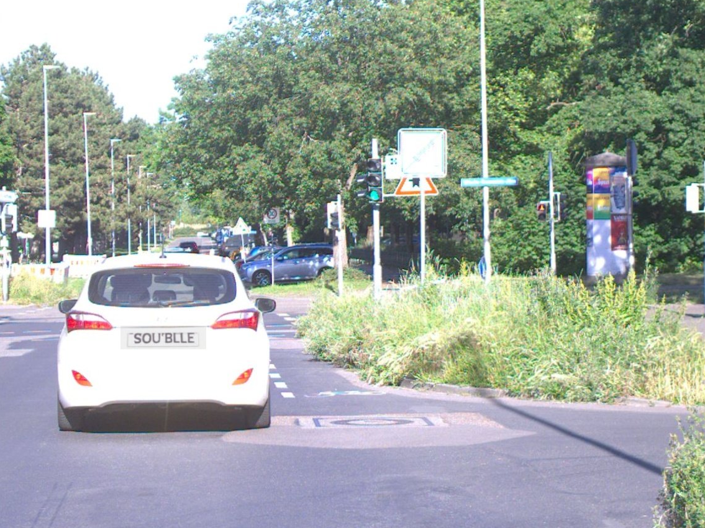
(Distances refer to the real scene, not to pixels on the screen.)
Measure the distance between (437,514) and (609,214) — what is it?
193 ft

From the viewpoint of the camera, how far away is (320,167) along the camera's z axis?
71.7 m

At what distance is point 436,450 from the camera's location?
52.8ft

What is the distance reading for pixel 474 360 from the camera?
73.7ft

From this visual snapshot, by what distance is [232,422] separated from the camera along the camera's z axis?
18682 mm

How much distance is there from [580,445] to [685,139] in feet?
198

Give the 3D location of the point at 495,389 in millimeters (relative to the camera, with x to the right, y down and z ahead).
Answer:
(1458, 1272, 21788)

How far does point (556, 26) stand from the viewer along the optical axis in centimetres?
8013

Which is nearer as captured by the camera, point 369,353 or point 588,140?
point 369,353

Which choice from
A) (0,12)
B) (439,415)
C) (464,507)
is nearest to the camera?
(464,507)

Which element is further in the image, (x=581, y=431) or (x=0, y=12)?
(x=0, y=12)

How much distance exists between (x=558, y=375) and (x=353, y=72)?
52.5m

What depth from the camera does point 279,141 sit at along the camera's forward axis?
77.0 meters

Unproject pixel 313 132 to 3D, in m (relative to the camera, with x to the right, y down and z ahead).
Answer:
(-1.33, -4.55, 73.94)

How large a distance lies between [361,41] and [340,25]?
11.9 ft

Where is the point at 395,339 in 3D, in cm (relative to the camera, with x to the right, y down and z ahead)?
(52, 90, 2540)

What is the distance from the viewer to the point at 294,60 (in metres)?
72.3

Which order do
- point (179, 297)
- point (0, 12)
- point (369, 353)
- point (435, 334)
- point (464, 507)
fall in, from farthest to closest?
1. point (0, 12)
2. point (369, 353)
3. point (435, 334)
4. point (179, 297)
5. point (464, 507)

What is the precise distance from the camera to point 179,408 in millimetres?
17084

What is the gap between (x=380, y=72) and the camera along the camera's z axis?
74.4 meters

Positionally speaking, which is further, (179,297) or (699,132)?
(699,132)

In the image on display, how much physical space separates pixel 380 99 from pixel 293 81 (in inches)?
129

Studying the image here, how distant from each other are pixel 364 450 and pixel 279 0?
60.8 m
